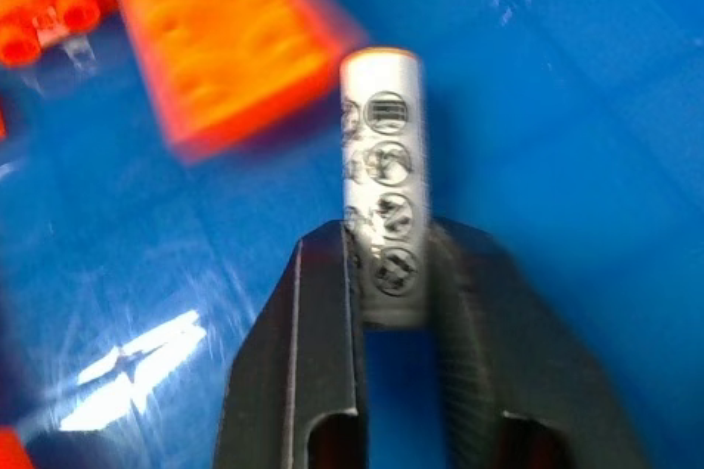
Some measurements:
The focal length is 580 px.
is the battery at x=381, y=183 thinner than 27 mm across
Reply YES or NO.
YES.
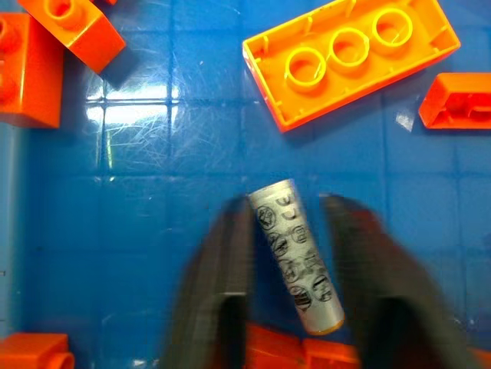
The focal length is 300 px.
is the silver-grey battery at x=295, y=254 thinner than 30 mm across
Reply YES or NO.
YES.
